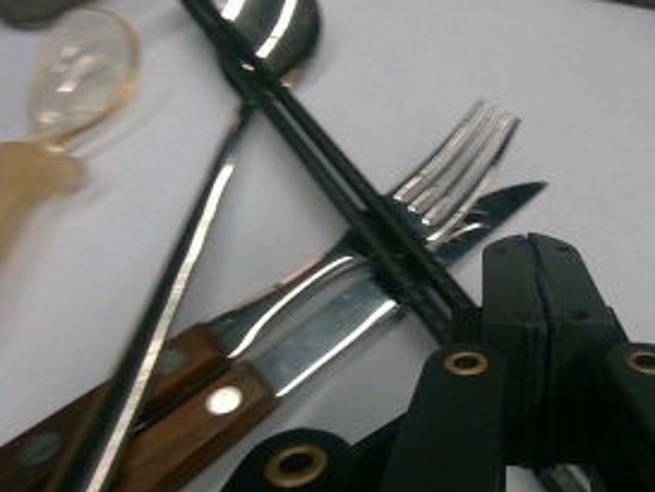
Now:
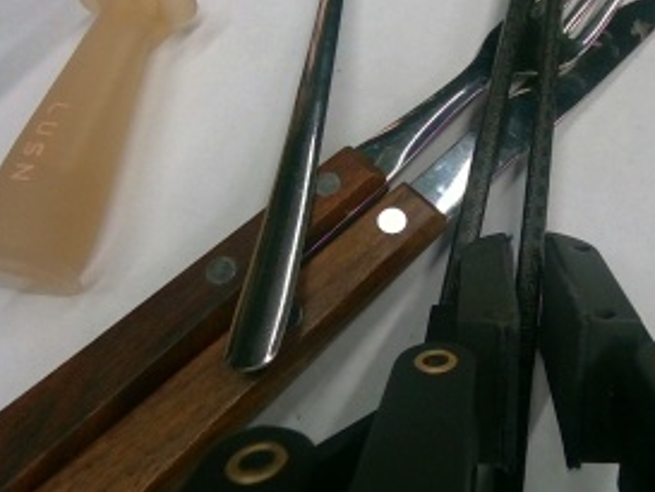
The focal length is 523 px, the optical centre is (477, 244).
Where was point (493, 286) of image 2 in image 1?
on the gripper
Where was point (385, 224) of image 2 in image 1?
[216, 404]
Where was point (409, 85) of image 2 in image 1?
[276, 257]
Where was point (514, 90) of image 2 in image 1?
[370, 271]
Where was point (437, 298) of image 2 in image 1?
hidden
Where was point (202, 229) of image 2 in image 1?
[40, 393]
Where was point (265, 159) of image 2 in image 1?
[122, 324]
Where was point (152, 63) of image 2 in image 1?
[31, 220]
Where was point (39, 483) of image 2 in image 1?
out of view
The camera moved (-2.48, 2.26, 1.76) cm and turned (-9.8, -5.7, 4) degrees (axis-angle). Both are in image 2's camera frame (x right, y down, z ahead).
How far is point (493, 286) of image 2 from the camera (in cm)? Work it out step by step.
Match in image 1: it moves with the camera, so can't triangulate
Estimated depth ≈ 8.3 cm
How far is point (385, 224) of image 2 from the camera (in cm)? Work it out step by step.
Match in image 1: (216, 404)
Lens distortion: small
Corrected for the turn = (216, 404) rotated by (9.8, 5.7, -4) degrees = (294, 320)
Shift in y = 320 - 224 = 96 px
Pixels from centre = 320 - 244 = 76 px
Depth = (focal length × move down - pixels from centre × move ahead) / shift = (523 × 2.26 - 76 × 1.76) / 96 = (1181.98 - 133.76) / 96 = 1048.22 / 96 = 10.9 cm
